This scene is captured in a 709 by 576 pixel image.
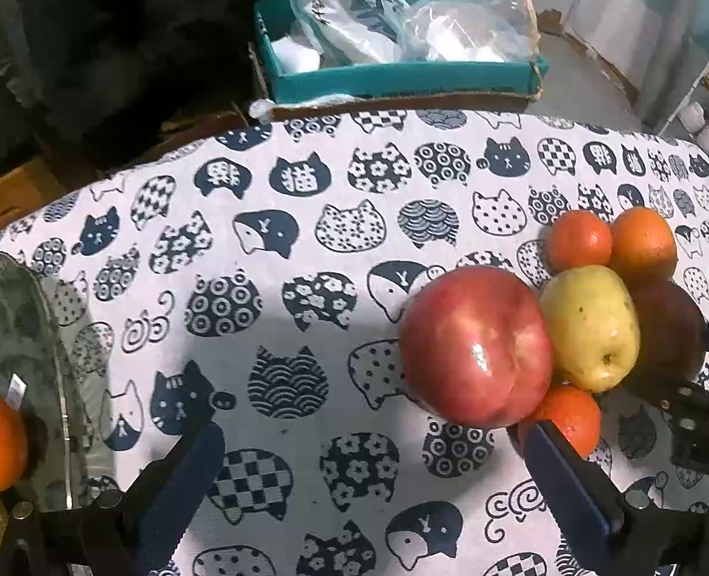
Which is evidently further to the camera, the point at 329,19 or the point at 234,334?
the point at 329,19

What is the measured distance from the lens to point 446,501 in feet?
0.500

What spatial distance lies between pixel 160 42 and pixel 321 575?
58.6 centimetres

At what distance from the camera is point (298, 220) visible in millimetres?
211

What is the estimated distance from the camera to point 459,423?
0.452 ft

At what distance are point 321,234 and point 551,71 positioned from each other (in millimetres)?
1387

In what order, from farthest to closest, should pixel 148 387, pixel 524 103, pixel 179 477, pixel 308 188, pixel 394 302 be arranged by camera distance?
1. pixel 524 103
2. pixel 308 188
3. pixel 394 302
4. pixel 148 387
5. pixel 179 477

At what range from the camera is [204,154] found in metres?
0.213

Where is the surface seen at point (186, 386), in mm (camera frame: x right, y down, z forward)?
(-81, 45, 155)

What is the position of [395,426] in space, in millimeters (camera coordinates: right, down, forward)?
(20, 67, 167)

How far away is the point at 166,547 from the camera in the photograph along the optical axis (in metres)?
0.062

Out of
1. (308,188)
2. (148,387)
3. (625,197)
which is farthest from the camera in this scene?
(625,197)

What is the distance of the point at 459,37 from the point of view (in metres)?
0.363

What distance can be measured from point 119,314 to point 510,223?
25.6 centimetres

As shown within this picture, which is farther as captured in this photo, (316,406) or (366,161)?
(366,161)

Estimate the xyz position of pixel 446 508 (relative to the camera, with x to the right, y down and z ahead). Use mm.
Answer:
(45, 108, 151)

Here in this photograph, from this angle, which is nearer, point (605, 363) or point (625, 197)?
point (605, 363)

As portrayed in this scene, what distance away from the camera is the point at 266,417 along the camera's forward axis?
0.154 m

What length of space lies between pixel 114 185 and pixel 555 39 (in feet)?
6.050

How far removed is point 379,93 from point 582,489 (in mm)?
390

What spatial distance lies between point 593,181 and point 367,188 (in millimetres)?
196

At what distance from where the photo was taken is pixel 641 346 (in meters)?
0.155

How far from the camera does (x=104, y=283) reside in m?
0.188
